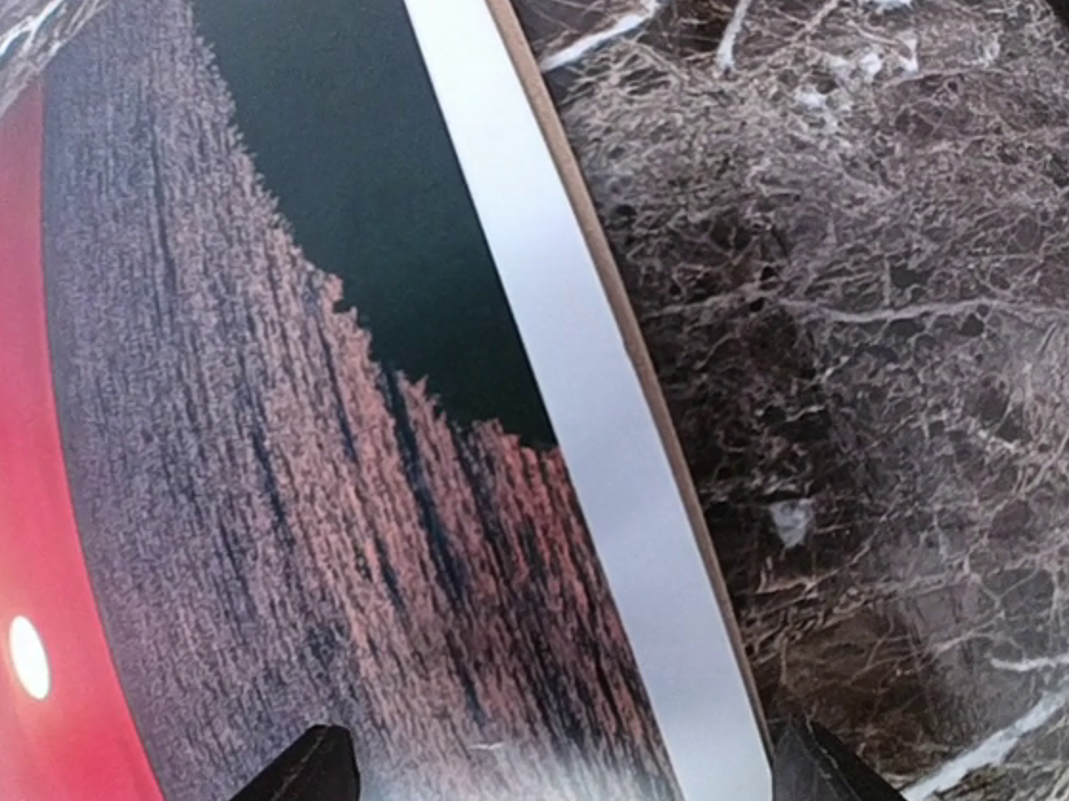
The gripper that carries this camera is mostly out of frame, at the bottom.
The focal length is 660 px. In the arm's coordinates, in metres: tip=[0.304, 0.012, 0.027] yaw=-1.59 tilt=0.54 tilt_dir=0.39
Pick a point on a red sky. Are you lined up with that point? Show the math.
Red sky: at (71, 784)
Spot straight below the gripper: (583, 732)
Error right in the picture ≈ -0.162 m
Error up in the picture ≈ -0.055 m
Picture right, in the arm's axes = (cos(yaw), sin(yaw)) = (cos(-1.59), sin(-1.59)) = (-0.019, -1.000)
Picture up, in the arm's axes = (-sin(yaw), cos(yaw)) = (1.000, -0.019)
Move = error right · picture right + error up · picture up = -0.162 · (-0.019, -1.000) + (-0.055) · (1.000, -0.019) = (-0.052, 0.163) m
Goal = tip + move = (0.304, 0.012) + (-0.052, 0.163) = (0.252, 0.175) m
Length of the move = √((-0.052)² + 0.163²) = 0.171 m
Lined up (within 0.02 m)? 0.171 ≥ 0.02, so no
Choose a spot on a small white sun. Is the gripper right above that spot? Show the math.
Small white sun: at (29, 658)
Spot straight below the gripper: (583, 732)
Error right in the picture ≈ -0.175 m
Error up in the picture ≈ -0.015 m (measured in the arm's xy plane; from this camera angle, the point appears above the landing spot)
Picture right, in the arm's axes = (cos(yaw), sin(yaw)) = (cos(-1.59), sin(-1.59)) = (-0.019, -1.000)
Picture up, in the arm's axes = (-sin(yaw), cos(yaw)) = (1.000, -0.019)
Move = error right · picture right + error up · picture up = -0.175 · (-0.019, -1.000) + (-0.015) · (1.000, -0.019) = (-0.012, 0.175) m
Goal = tip + move = (0.304, 0.012) + (-0.012, 0.175) = (0.292, 0.187) m
Length of the move = √((-0.012)² + 0.175²) = 0.175 m
Lined up (within 0.02 m)? 0.175 ≥ 0.02, so no
